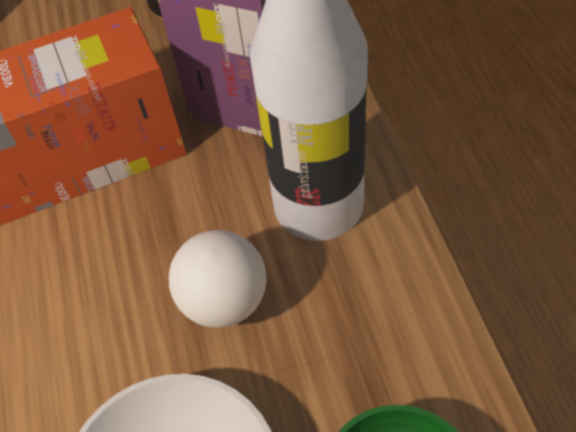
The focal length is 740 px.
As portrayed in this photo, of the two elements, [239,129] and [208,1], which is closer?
[208,1]

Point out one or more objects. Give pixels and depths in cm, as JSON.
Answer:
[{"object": "ball", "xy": [217, 278], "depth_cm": 40.5}]

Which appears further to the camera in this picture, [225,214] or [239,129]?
[239,129]

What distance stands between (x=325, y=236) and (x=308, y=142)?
0.315ft

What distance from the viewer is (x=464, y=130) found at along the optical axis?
165.0 cm

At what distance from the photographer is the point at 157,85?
1.506 ft

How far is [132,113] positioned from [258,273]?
13.7 centimetres

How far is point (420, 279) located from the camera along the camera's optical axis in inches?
17.92

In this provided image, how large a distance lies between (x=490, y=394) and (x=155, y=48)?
14.21 inches

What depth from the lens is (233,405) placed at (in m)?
0.400

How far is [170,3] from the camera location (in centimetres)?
44.7

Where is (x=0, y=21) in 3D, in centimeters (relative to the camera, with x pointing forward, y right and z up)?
(61.4, -23.9, 16.2)

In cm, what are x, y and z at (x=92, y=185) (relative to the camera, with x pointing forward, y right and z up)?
(50.6, -13.4, 2.1)

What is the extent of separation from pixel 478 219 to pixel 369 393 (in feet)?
3.808

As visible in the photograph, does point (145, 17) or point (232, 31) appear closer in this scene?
point (232, 31)

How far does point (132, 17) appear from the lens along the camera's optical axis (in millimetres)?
474

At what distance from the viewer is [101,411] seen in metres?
0.397

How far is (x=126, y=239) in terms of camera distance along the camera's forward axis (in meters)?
0.486
